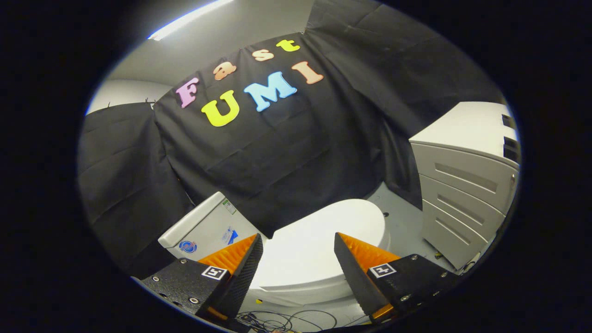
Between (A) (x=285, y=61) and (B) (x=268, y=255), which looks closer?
(B) (x=268, y=255)

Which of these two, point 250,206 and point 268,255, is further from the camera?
point 250,206

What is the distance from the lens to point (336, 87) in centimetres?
110.1

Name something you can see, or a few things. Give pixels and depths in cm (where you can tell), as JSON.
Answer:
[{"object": "white toilet lid", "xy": [319, 240]}, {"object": "grey drawer cabinet", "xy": [462, 185]}, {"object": "cistern", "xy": [204, 226], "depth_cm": 35.7}]

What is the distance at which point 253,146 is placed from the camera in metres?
1.110

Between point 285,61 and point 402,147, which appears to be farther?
point 285,61

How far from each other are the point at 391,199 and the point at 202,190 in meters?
1.461

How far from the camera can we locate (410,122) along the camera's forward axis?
0.732 meters

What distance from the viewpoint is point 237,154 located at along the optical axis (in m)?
1.103

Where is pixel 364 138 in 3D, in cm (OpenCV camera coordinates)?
(55.5, -33.2, 119.2)

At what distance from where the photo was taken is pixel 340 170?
1186 millimetres

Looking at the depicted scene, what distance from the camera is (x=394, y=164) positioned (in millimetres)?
1051

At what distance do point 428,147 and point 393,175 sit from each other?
94.3 cm

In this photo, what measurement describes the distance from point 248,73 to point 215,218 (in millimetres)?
1420

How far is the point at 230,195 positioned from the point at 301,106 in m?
1.009

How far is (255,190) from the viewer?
3.745 feet

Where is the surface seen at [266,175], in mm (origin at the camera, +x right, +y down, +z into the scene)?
(-254, 29, 1137)

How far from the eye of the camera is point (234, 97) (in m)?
1.080
